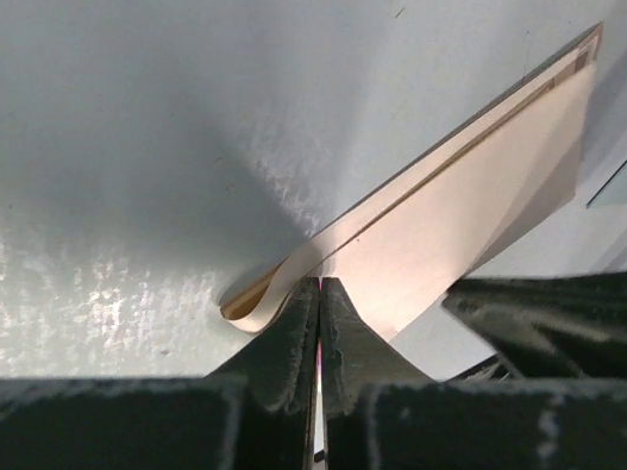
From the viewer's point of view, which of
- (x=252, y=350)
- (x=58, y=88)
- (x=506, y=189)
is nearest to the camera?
(x=58, y=88)

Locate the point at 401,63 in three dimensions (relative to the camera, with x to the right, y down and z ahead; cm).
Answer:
(1.9, -3.7, 10.8)

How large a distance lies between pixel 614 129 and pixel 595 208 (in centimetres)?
8.3

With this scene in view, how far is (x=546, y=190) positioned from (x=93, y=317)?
0.589 ft

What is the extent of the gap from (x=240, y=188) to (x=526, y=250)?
0.645 ft

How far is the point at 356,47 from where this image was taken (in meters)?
0.098

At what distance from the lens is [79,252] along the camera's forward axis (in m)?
0.096

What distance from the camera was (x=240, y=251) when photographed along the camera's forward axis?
0.407 feet

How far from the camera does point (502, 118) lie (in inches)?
5.81

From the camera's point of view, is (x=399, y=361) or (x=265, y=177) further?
(x=265, y=177)

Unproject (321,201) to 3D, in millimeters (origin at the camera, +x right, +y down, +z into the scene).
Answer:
(2, -8, 128)

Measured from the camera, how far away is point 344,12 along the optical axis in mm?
91

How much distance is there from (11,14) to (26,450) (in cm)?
5.4

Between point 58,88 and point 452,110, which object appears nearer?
point 58,88

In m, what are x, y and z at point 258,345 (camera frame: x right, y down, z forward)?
(-0.010, 0.020, 0.095)

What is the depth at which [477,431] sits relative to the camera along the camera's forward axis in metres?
0.032

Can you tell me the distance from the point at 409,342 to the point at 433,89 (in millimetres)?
168

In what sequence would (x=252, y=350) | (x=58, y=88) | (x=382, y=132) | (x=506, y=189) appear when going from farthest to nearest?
1. (x=506, y=189)
2. (x=382, y=132)
3. (x=252, y=350)
4. (x=58, y=88)

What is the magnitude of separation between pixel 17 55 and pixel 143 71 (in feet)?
0.056

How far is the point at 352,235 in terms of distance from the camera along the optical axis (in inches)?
5.82

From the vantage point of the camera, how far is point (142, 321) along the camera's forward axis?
0.122 meters

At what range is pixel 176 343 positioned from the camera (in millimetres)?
137

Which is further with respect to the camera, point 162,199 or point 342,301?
point 342,301
